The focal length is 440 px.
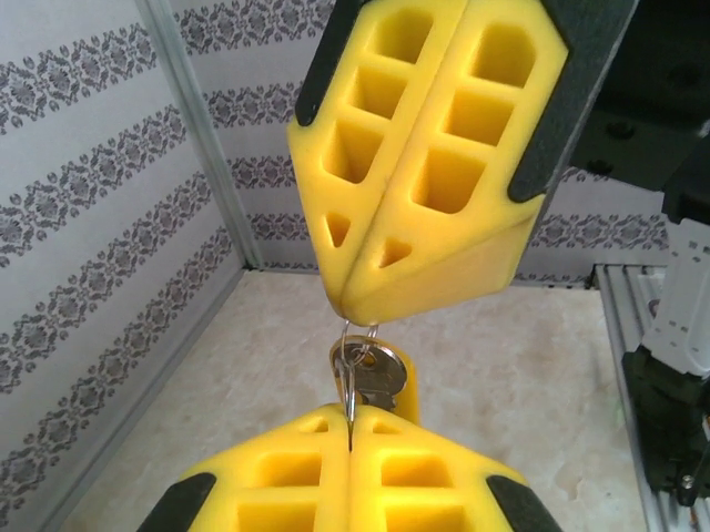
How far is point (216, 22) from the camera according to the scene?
2.385 ft

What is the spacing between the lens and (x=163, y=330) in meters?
0.812

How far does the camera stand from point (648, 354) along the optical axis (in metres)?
0.482

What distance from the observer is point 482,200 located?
0.073 m

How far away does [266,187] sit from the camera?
91.8 cm

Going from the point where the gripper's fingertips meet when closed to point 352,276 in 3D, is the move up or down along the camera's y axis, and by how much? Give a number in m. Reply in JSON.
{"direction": "up", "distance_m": 0.033}

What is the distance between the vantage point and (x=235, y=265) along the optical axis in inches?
39.93

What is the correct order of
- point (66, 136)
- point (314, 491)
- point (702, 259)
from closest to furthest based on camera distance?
1. point (314, 491)
2. point (702, 259)
3. point (66, 136)

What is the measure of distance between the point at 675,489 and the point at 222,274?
2.759 ft

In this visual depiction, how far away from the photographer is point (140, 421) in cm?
70.0

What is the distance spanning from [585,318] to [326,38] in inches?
29.12

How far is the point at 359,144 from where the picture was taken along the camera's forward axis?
0.086m

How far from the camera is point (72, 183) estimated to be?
63.3 cm

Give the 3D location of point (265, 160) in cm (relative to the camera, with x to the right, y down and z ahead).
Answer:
(-16.4, -22.0, 87.5)

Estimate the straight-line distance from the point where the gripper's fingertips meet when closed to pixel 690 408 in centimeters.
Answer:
54.7

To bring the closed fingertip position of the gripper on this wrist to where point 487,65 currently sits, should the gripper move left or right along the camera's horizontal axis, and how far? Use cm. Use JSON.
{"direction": "right", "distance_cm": 2.5}

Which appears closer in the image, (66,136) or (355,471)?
(355,471)

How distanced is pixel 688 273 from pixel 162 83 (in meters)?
0.819

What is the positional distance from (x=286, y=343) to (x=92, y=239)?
1.163ft

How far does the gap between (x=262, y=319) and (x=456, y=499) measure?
0.811 m

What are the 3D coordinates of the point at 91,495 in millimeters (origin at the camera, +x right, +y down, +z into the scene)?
(-362, 321, 610)

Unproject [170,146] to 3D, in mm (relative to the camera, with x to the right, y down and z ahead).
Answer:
(-329, -228, 805)

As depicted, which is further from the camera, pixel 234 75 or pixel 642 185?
pixel 234 75

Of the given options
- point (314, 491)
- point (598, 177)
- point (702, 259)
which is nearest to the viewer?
point (314, 491)

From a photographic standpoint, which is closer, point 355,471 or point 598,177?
point 355,471

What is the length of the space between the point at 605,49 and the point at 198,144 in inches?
35.13

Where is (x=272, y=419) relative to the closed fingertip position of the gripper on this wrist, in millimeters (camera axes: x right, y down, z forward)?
(-115, 193, 567)
